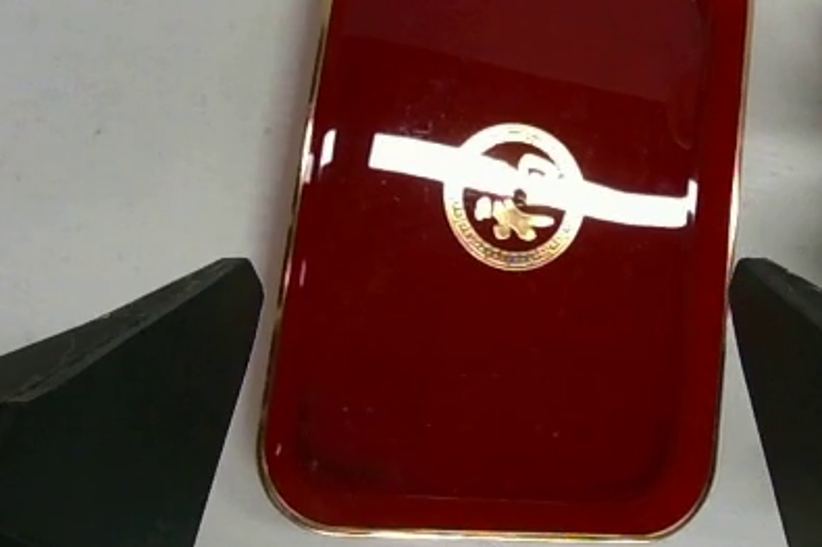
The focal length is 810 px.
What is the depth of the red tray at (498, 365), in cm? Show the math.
Physical span ≈ 16.5 cm
Edge pixels: (302, 180), (729, 233)
Span in pixels = √((729 - 302)² + (233 - 180)²) = 430 px
Distance = focal length · physical span / span in pixels = 810 · 16.5 / 430 = 31.1 cm
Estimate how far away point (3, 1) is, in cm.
26.2
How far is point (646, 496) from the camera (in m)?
0.308
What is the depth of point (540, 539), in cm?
28.8
